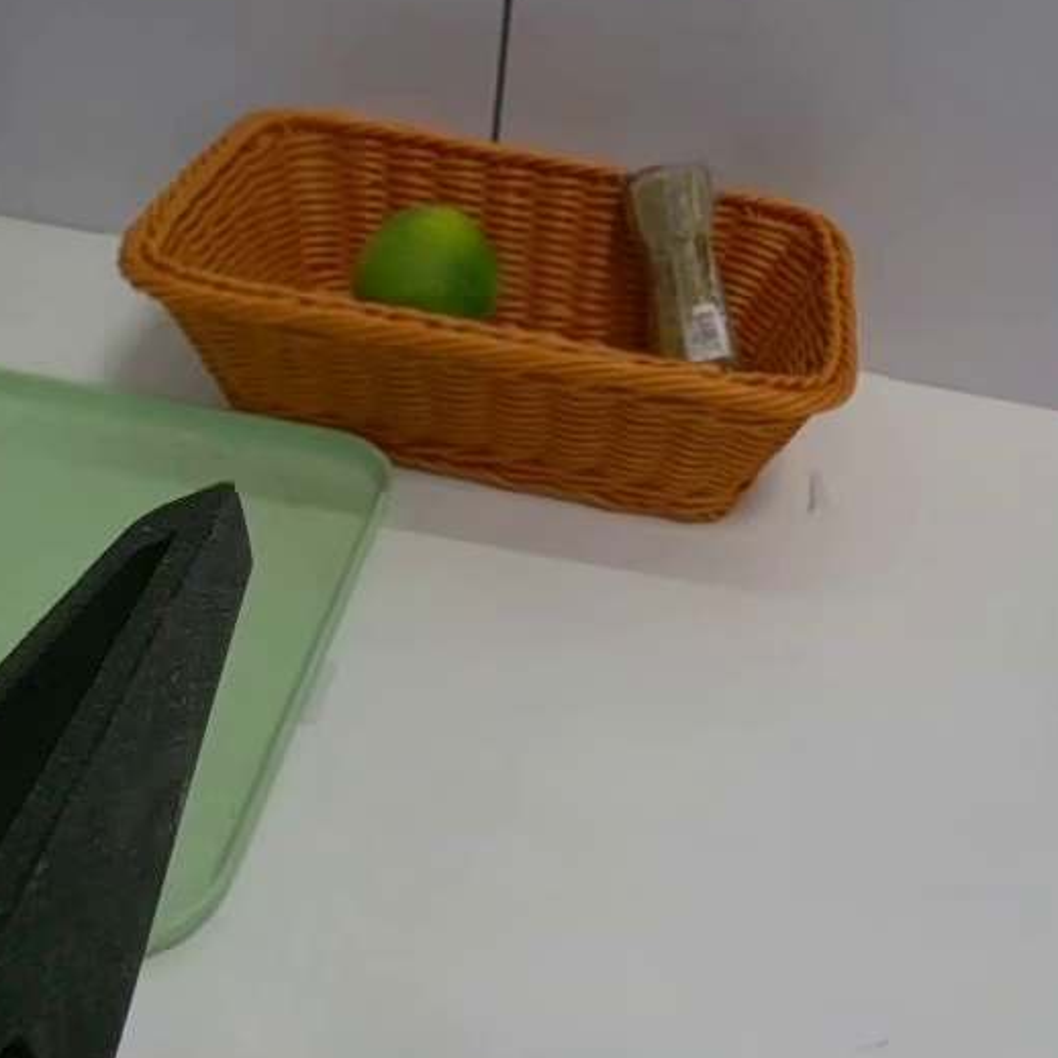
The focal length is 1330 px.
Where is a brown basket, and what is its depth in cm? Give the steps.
Location: (521, 403)
Edges: (125, 242), (852, 385)
Span in the image = √((852 - 125)² + (385 - 242)²) = 741 px
Real span ≈ 28.7 cm
Depth = focal length · real span / span in the image = 1330 · 28.7 / 741 = 51.5 cm
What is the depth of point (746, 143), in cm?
64.2
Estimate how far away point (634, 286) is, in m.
0.662
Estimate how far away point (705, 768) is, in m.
0.466
